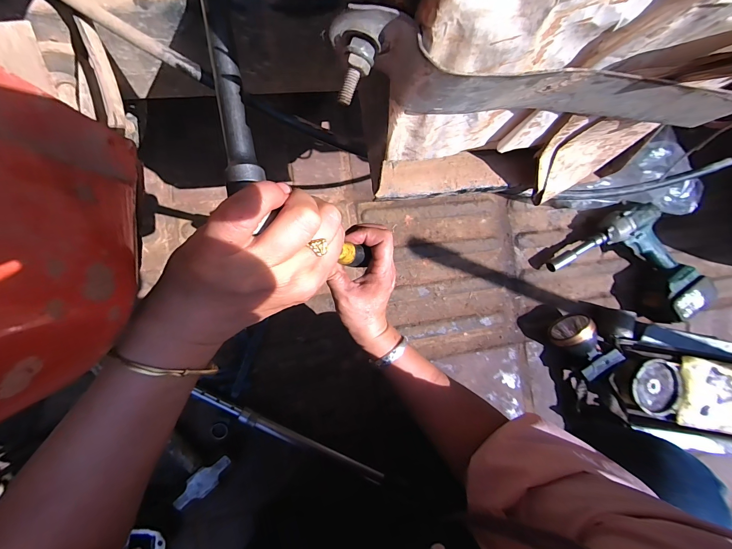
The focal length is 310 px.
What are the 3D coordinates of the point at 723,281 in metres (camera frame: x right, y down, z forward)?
(0.935, 0.017, 0.823)

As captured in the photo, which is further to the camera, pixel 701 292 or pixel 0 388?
pixel 701 292

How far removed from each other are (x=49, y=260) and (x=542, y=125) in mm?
230

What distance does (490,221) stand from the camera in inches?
25.06

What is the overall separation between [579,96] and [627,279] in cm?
71.0

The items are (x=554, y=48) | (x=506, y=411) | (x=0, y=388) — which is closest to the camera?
(x=0, y=388)

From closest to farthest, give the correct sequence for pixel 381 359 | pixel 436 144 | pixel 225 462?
pixel 436 144, pixel 381 359, pixel 225 462

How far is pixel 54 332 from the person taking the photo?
107 millimetres

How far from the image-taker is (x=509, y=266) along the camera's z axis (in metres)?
0.640

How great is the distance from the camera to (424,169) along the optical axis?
0.746 ft

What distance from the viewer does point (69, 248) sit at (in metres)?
0.114

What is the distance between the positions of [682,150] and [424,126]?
65.3 cm

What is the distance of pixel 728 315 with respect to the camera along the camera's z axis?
744 millimetres

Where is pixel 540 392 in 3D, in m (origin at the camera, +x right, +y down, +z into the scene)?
(0.357, 0.241, 0.644)

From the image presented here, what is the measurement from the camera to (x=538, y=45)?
0.120 meters

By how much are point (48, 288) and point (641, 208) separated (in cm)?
82.7

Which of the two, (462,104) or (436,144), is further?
(436,144)

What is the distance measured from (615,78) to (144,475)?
1.108 ft

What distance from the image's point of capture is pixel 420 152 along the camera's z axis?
180 mm

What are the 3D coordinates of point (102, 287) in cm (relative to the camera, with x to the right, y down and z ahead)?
(-10.8, 0.5, 12.9)

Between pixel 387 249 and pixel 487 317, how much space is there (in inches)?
15.55

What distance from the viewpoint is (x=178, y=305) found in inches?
7.16

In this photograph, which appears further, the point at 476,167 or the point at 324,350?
the point at 324,350
